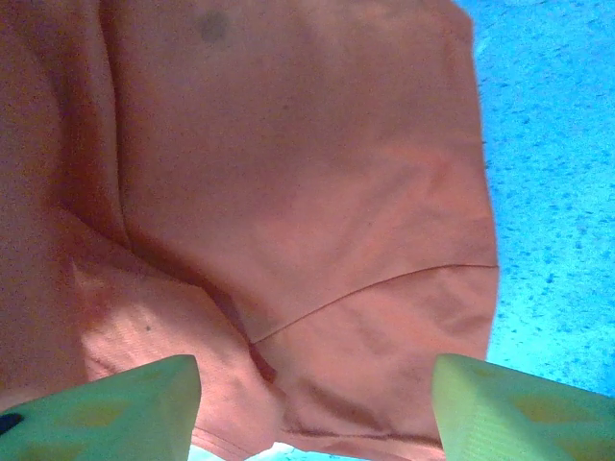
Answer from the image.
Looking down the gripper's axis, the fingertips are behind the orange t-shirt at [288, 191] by 6.2 in.
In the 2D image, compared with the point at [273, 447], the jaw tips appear higher.
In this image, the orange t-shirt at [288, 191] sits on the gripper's left.
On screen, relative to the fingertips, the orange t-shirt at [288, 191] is higher.
